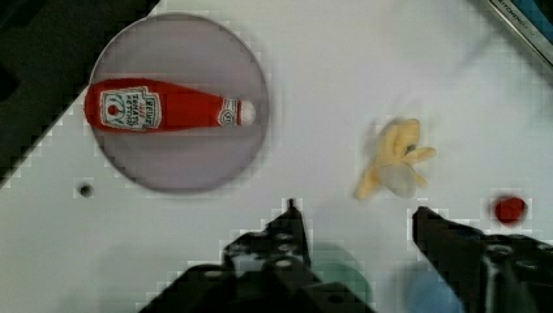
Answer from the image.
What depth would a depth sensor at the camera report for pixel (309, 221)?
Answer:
22.2 inches.
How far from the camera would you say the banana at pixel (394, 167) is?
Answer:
22.0 inches.
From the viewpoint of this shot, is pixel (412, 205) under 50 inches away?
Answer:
Yes.
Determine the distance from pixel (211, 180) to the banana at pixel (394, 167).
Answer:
10.0 inches.
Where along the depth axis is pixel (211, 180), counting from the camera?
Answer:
22.1 inches.
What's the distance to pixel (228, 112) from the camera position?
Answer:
20.4 inches.
